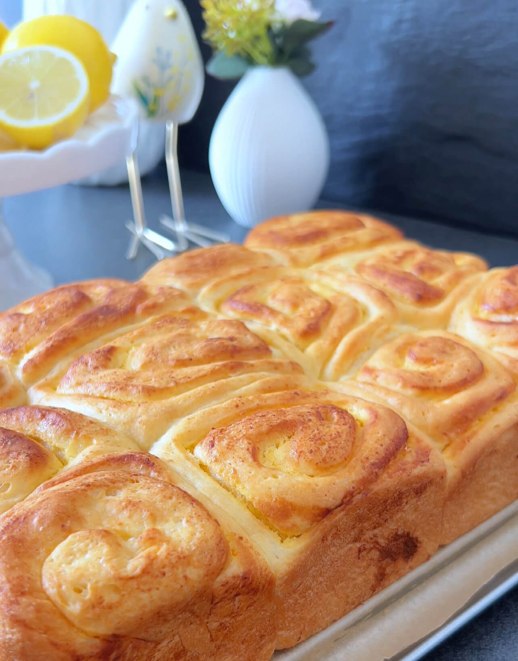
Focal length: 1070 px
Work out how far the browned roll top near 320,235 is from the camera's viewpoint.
~64.6cm
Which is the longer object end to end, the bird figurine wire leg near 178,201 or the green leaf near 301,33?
the bird figurine wire leg
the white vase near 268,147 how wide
~9.5cm
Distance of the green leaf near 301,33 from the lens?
~82.2cm
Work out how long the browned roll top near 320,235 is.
~9.3cm
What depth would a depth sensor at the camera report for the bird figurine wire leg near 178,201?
~90.1cm
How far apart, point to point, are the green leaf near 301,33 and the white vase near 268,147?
~9.0cm
